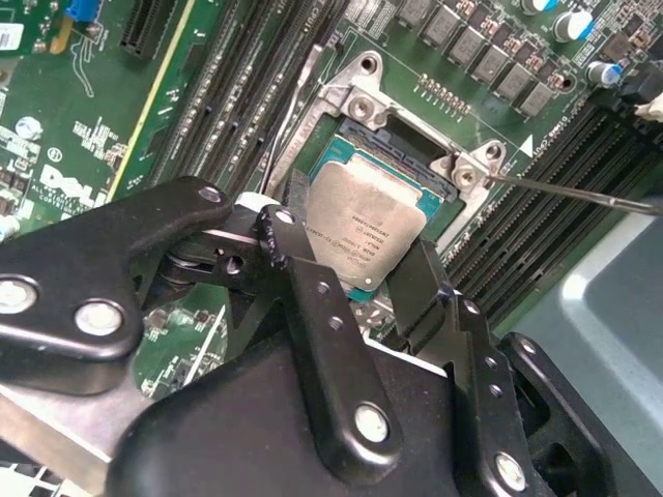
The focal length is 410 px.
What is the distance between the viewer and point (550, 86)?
0.144m

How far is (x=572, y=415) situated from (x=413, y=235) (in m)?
0.074

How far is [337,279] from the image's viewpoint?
9.2cm

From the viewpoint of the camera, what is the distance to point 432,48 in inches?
5.46

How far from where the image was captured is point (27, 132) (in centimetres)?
14.9

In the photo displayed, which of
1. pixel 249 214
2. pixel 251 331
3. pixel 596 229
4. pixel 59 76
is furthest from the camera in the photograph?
pixel 596 229

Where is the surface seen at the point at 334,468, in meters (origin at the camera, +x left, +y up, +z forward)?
(-0.001, -0.031, 0.058)

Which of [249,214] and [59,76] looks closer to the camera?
[249,214]

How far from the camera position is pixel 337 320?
79mm

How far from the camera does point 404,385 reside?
0.267 ft

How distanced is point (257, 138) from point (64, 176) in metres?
0.079

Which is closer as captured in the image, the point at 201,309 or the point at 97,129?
the point at 97,129

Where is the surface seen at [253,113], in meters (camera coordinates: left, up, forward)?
(0.027, 0.048, 0.146)

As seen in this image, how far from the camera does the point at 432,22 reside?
129 millimetres

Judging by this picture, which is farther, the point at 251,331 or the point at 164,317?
the point at 164,317

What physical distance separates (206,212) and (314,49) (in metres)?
0.075

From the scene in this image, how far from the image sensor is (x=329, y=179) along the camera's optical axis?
0.137 metres

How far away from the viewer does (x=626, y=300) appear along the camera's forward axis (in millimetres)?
155

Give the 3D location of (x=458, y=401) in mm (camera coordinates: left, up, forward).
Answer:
(-26, -31, 83)

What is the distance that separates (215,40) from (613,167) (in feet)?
0.501

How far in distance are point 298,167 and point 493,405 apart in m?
0.107

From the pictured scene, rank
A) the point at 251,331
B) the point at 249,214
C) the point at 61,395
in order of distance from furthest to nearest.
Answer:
the point at 249,214, the point at 251,331, the point at 61,395

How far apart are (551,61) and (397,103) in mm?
54
